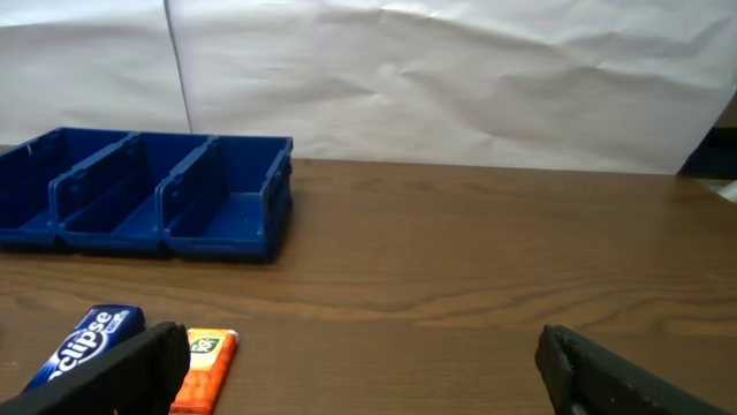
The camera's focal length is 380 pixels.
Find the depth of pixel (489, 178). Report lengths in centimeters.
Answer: 58.9
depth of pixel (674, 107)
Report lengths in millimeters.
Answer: 560
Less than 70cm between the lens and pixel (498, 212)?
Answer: Yep.
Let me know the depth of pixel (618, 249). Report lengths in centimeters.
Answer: 43.6
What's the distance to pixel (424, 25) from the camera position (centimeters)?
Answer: 49.6
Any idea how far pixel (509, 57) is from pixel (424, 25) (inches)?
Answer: 5.0
